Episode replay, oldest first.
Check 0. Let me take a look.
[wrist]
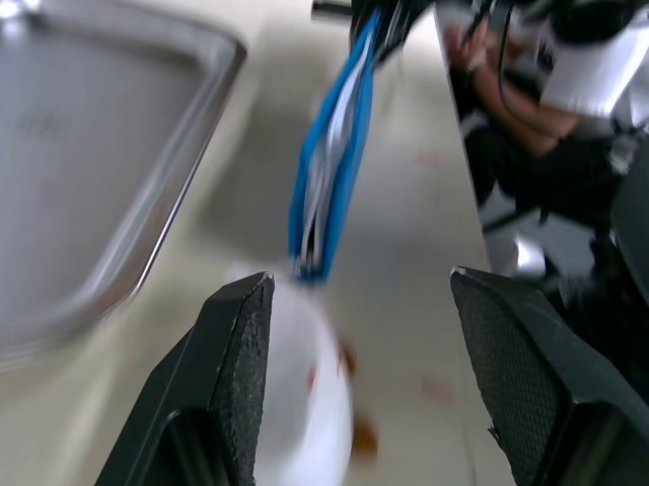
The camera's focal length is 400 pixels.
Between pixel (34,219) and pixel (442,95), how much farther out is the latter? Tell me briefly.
My estimate is 212 millimeters.

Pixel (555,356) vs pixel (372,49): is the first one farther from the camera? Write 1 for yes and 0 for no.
0

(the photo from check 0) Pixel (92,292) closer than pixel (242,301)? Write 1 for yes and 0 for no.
0

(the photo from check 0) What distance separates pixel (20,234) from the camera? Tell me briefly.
The camera is 193 millimeters from pixel (20,234).

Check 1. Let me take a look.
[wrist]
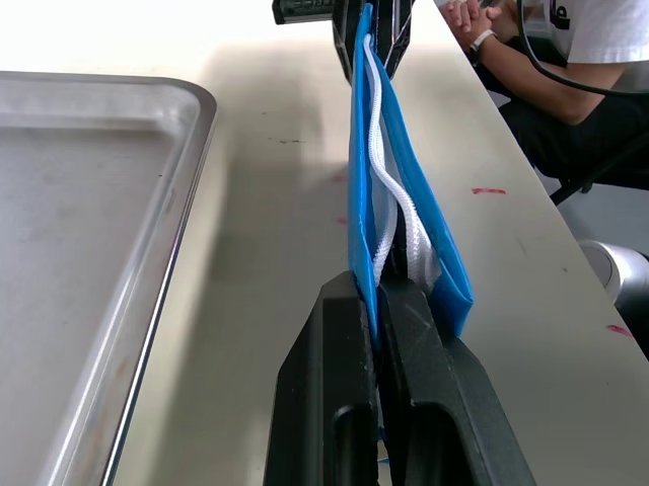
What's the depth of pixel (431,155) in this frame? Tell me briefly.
Pixel (431,155) sits about 260 millimeters away.

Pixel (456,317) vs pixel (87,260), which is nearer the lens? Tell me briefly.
The closer one is pixel (456,317).

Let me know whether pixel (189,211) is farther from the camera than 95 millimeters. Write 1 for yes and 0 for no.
1

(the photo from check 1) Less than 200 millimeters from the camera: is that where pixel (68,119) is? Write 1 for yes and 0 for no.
0

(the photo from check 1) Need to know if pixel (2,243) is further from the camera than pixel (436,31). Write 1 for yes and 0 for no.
0

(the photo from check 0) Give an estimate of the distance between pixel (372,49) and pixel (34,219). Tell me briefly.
Roughly 201 millimeters in a straight line.

